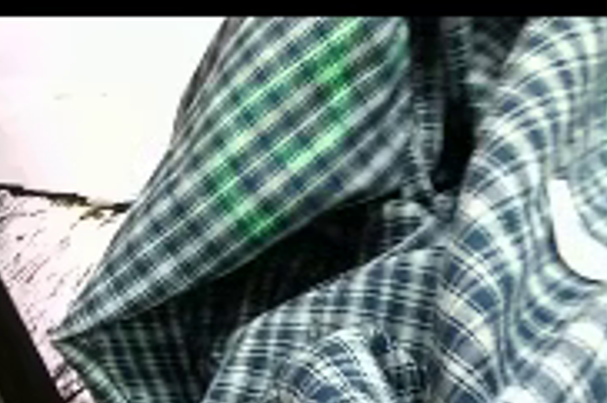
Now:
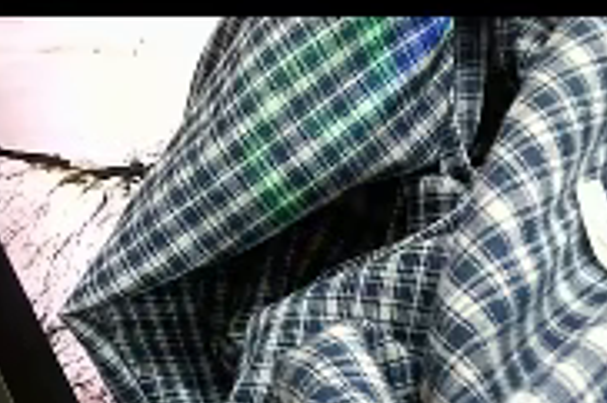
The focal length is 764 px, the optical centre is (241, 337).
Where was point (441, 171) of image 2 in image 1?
[404, 197]
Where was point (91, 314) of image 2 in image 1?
[82, 340]
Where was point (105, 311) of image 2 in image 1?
[94, 337]
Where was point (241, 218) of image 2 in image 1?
[217, 245]
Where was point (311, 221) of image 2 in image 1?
[284, 248]
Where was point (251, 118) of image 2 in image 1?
[222, 153]
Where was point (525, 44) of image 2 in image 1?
[475, 78]
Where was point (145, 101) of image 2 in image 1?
[135, 141]
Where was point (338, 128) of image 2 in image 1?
[302, 160]
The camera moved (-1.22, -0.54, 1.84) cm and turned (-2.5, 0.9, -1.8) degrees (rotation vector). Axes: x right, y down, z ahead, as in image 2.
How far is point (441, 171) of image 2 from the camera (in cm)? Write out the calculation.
Same point in image 1: (404, 197)
Lens distortion: small
Corrected for the turn = (404, 197) rotated by (2.5, -0.9, 1.8) degrees = (398, 168)
Shift in x = 398 - 441 = -43 px
Pixels from centre = 398 - 241 = 157 px
Depth = (focal length * move right - pixels from centre * move ahead) / shift = (764 * (-1.22) - 157 * 1.84) / (-43) = (-932.08 - 288.88) / (-43) = -1220.96 / (-43) = 28.4 cm
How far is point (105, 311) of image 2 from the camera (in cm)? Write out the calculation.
Same point in image 1: (94, 337)
Lens distortion: small
Corrected for the turn = (94, 337) rotated by (2.5, -0.9, 1.8) degrees = (82, 299)
Shift in x = 82 - 105 = -23 px
Pixels from centre = 82 - 241 = -159 px
Depth = (focal length * move right - pixels from centre * move ahead) / shift = (764 * (-1.22) - (-159) * 1.84) / (-23) = (-932.08 - (-292.56)) / (-23) = -639.52 / (-23) = 27.8 cm
